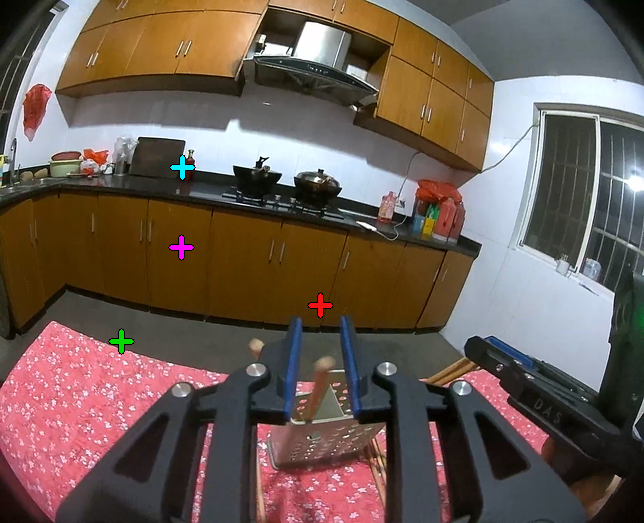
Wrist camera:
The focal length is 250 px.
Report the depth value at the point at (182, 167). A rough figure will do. 149 centimeters.
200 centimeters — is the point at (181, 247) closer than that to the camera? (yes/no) Yes.
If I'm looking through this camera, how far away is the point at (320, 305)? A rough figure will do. 156 centimeters.
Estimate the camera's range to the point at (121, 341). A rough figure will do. 97 centimeters.
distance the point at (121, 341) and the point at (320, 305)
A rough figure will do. 124 centimeters.
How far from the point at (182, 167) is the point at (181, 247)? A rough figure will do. 71 centimeters.
